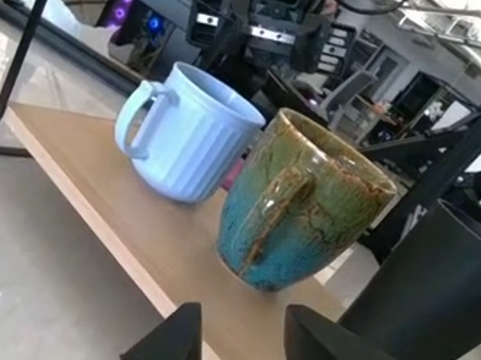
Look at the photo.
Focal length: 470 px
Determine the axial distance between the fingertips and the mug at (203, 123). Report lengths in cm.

Around 25.5 cm.

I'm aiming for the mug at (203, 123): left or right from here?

Left.

